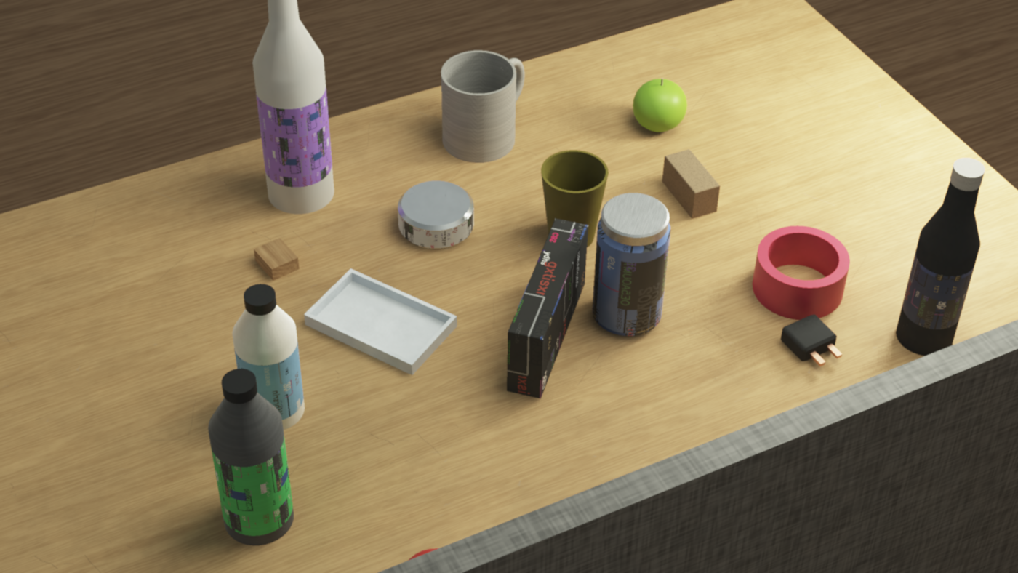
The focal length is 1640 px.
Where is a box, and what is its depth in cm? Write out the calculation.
Position in the image: (547, 308)
Endpoints: (514, 392), (578, 223)
Span in the image = sqrt((578 - 514)**2 + (392 - 223)**2) = 181 px
True span ~ 19.6 cm
Depth = focal length * true span / span in the image = 1640 * 19.6 / 181 = 177.6 cm
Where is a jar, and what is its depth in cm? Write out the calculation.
Position in the image: (630, 264)
Endpoints: (626, 335), (636, 192)
Span in the image = sqrt((636 - 626)**2 + (335 - 192)**2) = 143 px
True span ~ 15.4 cm
Depth = focal length * true span / span in the image = 1640 * 15.4 / 143 = 176.6 cm
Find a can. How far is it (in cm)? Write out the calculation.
Position in the image: (435, 214)
Endpoints: (398, 214), (473, 214)
Span in the image = 473 - 398 = 75 px
True span ~ 8.4 cm
Depth = focal length * true span / span in the image = 1640 * 8.4 / 75 = 183.7 cm
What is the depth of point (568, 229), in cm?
172.4
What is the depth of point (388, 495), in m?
1.574
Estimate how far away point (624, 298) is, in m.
1.688
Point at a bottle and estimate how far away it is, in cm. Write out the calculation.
Position in the image: (270, 352)
Endpoints: (236, 360), (298, 353)
Span in the image = sqrt((298 - 236)**2 + (360 - 353)**2) = 62 px
True span ~ 5.9 cm
Depth = focal length * true span / span in the image = 1640 * 5.9 / 62 = 156.1 cm
